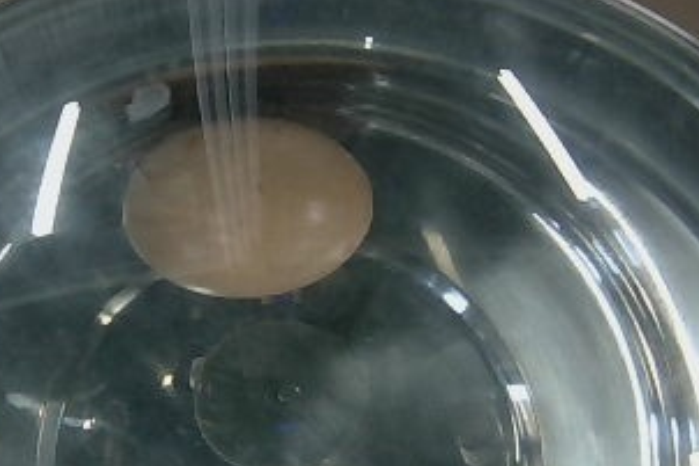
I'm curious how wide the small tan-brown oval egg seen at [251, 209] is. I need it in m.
About 0.059m.

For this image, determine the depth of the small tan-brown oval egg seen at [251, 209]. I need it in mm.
About 246mm.

